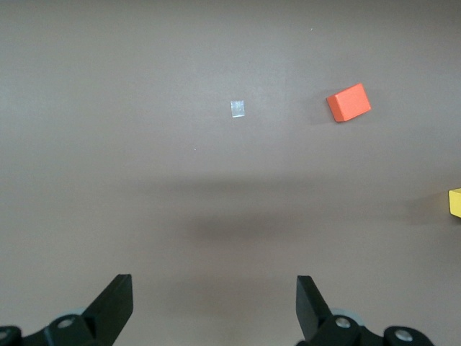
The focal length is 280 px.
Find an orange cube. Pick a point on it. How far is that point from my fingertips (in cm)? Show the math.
Where the fingertips would meet: at (215, 281), depth: about 16.4 cm
Orange cube: at (348, 104), depth: about 47.7 cm
Ahead = object depth - fingertip depth = 47.7 - 16.4 = 31.3 cm
Right of the fingertips: about 20.8 cm
Down from the fingertips: about -18.6 cm
Total distance = sqrt(ahead^2 + right^2 + down^2) = sqrt(31.3^2 + 20.8^2 + (-18.6)^2) = 41.9 cm
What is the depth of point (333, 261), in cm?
57.3
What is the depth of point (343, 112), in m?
0.48
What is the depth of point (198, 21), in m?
0.51
